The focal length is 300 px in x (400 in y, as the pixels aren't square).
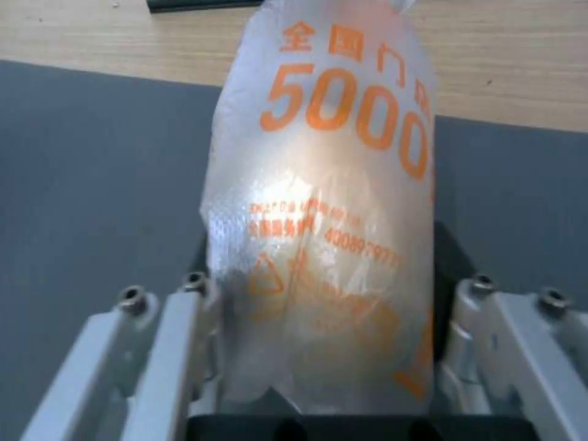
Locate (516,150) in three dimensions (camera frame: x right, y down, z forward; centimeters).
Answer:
(10.6, -2.6, 14.2)

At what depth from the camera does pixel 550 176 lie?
5.19 inches

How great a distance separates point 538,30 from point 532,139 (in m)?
0.10

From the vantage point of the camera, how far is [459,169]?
0.14 meters

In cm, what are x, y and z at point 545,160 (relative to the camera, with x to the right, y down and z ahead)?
(11.6, -2.1, 13.6)

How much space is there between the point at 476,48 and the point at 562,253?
121mm

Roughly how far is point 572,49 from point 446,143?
11.4cm

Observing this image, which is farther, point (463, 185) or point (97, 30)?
point (97, 30)

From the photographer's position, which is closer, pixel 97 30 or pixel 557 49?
pixel 557 49

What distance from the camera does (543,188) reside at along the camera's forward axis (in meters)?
0.13

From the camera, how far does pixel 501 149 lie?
14.3 centimetres

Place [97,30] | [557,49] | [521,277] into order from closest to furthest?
[521,277] → [557,49] → [97,30]

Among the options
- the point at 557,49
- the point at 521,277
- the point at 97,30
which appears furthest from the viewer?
the point at 97,30

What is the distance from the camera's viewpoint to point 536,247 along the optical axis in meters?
0.12

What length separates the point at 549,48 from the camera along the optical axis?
18.7 centimetres

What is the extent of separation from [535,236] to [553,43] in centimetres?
13.2

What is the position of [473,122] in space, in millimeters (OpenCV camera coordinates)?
(94, -40, 156)

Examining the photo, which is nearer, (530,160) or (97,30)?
(530,160)

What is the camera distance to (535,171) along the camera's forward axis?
135 mm

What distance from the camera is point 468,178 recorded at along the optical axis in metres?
0.14

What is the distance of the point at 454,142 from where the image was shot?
5.96 inches

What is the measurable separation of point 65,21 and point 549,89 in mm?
425
